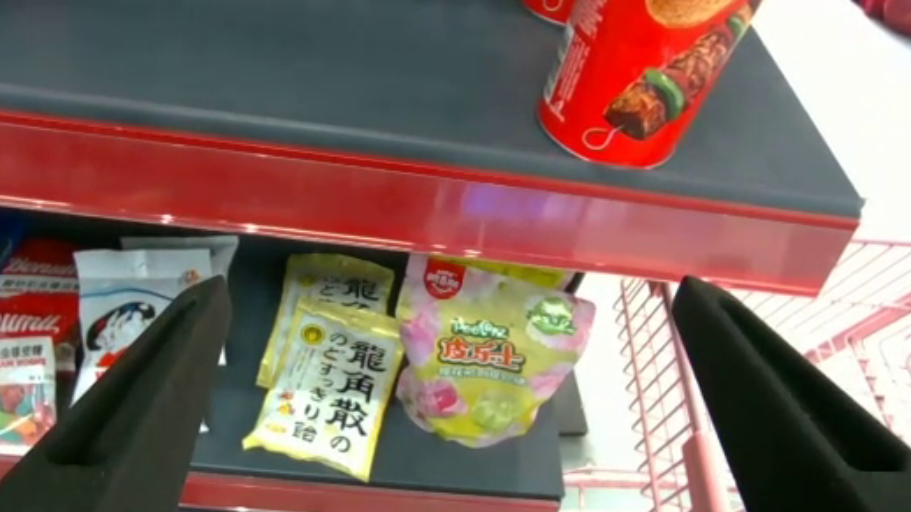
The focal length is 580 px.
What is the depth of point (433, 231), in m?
0.266
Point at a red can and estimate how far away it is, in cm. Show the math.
Location: (646, 50)
Endpoints: (565, 37), (707, 94)
Size in pixels = sqrt((707 - 565)**2 + (94 - 37)**2) = 153 px
Actual size ~ 6.2 cm
Depth = focal length * actual size / size in pixels = 580 * 6.2 / 153 = 23.5 cm
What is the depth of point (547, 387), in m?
0.556
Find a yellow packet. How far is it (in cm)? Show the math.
Location: (319, 424)
Endpoints: (281, 371), (387, 402)
Size in pixels = sqrt((387 - 281)**2 + (402 - 371)**2) = 110 px
Actual size ~ 11.8 cm
Depth = focal length * actual size / size in pixels = 580 * 11.8 / 110 = 62.2 cm
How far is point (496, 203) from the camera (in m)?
0.260
